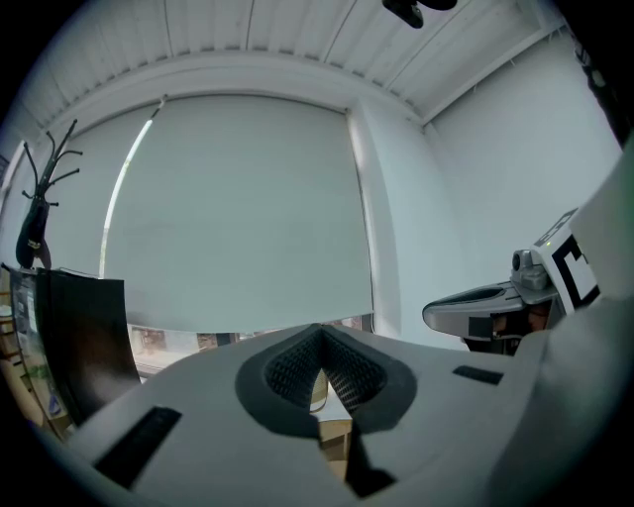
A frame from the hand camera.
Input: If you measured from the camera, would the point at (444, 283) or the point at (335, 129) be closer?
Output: The point at (444, 283) is the nearer one.
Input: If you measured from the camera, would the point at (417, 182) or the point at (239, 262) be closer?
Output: The point at (239, 262) is the nearer one.
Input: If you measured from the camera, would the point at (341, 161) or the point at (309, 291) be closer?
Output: The point at (309, 291) is the nearer one.
